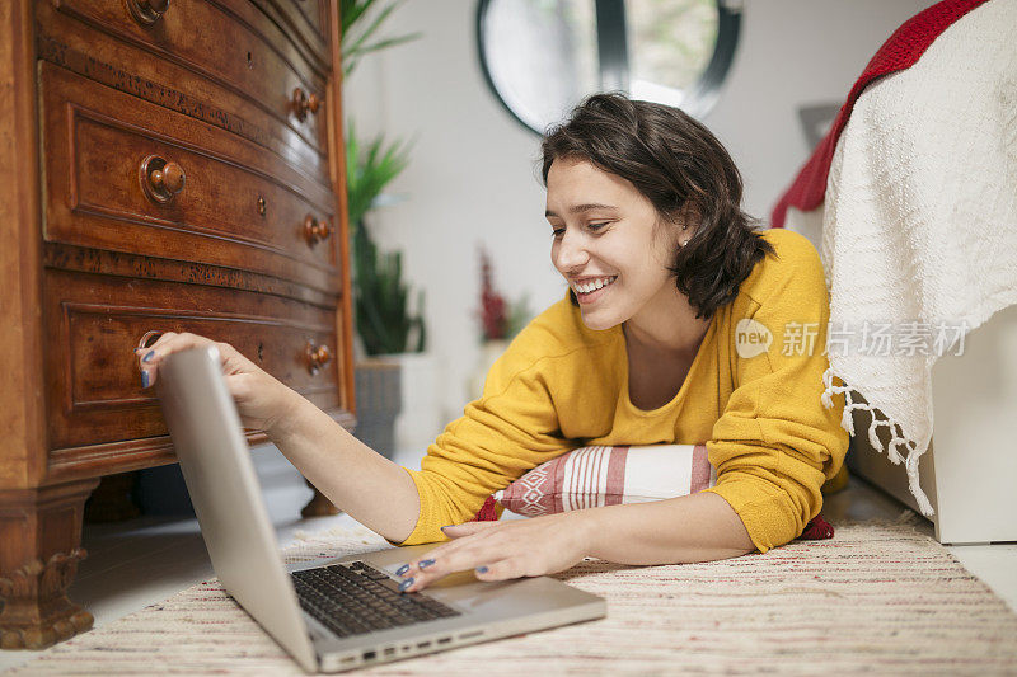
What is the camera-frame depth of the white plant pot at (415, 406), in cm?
299.2
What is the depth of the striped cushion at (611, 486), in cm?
122.4
